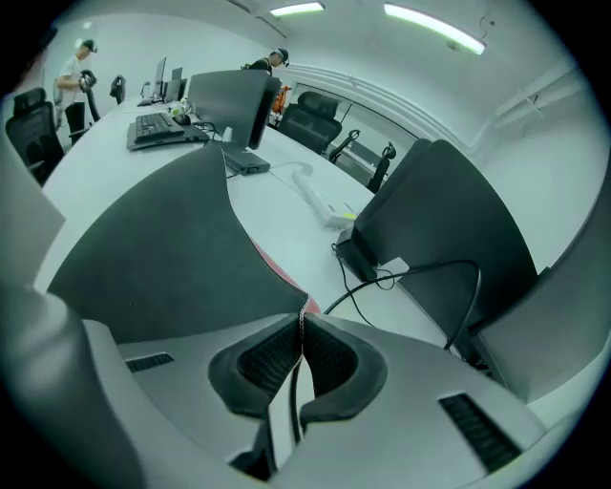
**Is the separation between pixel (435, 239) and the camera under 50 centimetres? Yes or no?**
yes

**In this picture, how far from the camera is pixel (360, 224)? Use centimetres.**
28.6 centimetres

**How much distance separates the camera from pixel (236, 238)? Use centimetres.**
19.2 centimetres

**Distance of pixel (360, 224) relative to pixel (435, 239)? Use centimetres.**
14.4 centimetres

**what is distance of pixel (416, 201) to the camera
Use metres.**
0.191 metres

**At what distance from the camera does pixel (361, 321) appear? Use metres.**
0.183 metres

